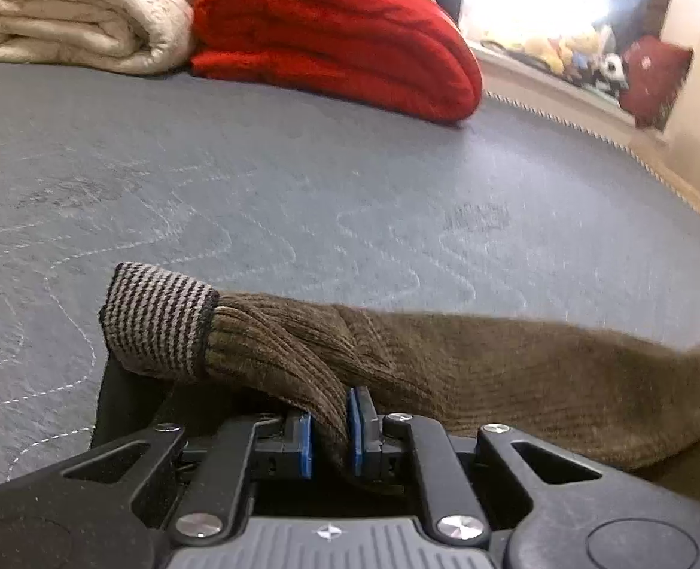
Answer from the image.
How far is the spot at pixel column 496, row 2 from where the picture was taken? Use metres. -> Roughly 1.408 m
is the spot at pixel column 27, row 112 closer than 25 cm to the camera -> No
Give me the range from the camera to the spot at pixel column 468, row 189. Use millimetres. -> Roughly 584 mm
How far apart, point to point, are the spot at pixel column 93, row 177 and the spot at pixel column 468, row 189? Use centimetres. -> Roughly 46.3 cm
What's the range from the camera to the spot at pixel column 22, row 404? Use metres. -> Roughly 0.204 m
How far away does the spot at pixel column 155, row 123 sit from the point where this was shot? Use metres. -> Roughly 0.529 m
